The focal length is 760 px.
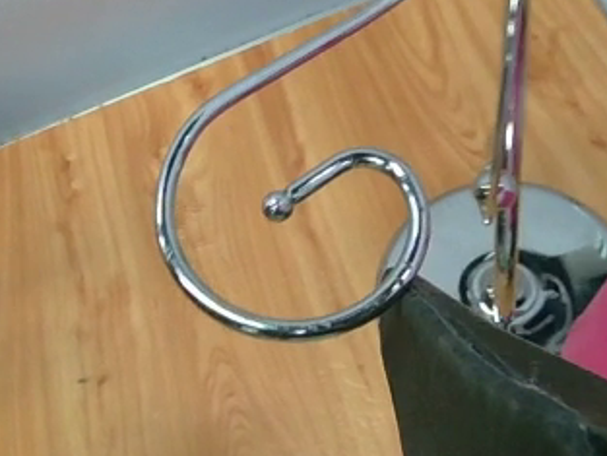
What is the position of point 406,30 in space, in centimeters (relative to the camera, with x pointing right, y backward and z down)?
(7.4, -55.7, -14.5)

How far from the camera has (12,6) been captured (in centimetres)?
53.0

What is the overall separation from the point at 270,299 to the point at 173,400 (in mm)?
89

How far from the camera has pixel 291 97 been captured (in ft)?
1.82

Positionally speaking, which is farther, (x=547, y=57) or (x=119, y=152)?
(x=119, y=152)

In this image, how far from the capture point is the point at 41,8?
540 mm

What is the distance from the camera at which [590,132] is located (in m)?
0.50

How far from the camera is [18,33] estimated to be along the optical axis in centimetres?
55.3

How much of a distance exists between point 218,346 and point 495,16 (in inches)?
11.89

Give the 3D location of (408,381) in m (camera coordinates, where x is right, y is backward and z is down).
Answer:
(0.017, -0.132, 0.026)

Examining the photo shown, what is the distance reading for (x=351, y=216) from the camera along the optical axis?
1.658 feet

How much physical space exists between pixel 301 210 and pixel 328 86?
3.95 inches

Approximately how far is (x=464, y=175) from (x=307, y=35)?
6.77 inches

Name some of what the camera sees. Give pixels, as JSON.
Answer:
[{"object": "wine glass rack", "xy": [511, 97]}]

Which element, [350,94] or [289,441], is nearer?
[289,441]

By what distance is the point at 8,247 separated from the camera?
55.1 cm

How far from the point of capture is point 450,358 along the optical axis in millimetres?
109
